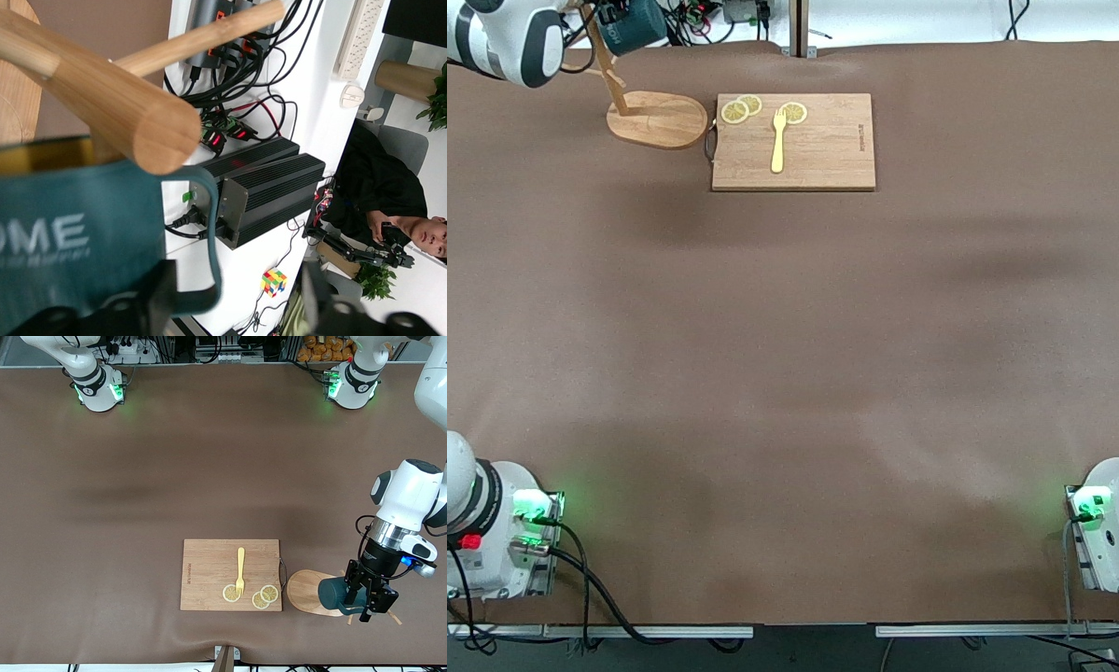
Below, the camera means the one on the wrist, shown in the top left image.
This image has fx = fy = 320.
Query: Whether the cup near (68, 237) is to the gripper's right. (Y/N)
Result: N
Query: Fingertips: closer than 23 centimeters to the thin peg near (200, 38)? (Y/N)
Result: Y
